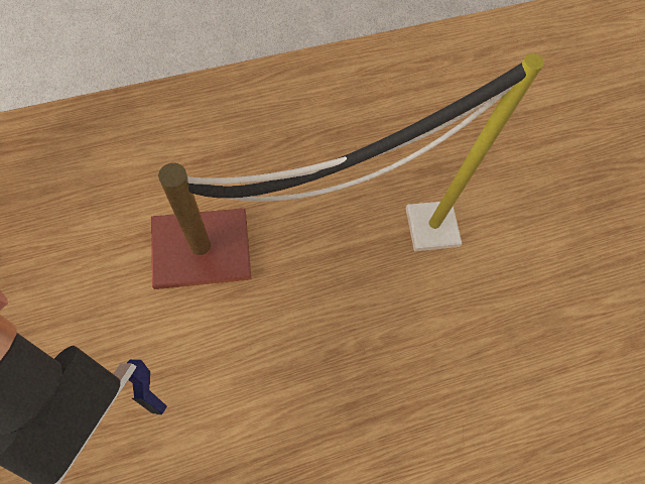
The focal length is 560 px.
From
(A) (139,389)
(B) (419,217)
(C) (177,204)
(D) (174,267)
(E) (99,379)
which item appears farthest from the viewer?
(B) (419,217)

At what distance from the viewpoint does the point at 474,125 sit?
0.809 meters

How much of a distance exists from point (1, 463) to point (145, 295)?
0.919 ft

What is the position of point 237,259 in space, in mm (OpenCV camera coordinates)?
(-106, 22, 694)

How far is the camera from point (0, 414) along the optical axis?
16.40 inches

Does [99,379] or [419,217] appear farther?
[419,217]

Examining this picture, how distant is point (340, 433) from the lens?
639mm

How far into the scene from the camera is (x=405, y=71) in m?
0.838

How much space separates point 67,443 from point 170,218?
32.2 centimetres

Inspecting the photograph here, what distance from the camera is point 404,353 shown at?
2.224ft

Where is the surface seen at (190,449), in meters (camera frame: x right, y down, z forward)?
(-0.148, 0.232, 0.623)

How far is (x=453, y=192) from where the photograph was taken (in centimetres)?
63.3

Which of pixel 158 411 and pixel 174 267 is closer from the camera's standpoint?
pixel 158 411

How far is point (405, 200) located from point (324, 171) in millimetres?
234

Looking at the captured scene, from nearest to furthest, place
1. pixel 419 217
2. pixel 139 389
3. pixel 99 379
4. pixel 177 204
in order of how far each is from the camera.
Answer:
pixel 99 379, pixel 139 389, pixel 177 204, pixel 419 217

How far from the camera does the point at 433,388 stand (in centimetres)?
66.4

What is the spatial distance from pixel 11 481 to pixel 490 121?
0.620m

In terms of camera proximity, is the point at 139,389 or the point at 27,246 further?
the point at 27,246

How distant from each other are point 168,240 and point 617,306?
0.581m

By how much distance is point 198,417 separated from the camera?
0.636m

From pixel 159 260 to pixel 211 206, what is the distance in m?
0.101

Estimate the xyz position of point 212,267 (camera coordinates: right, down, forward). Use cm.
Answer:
(-13.7, 3.2, 68.8)

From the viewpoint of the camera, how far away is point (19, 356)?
1.392 ft
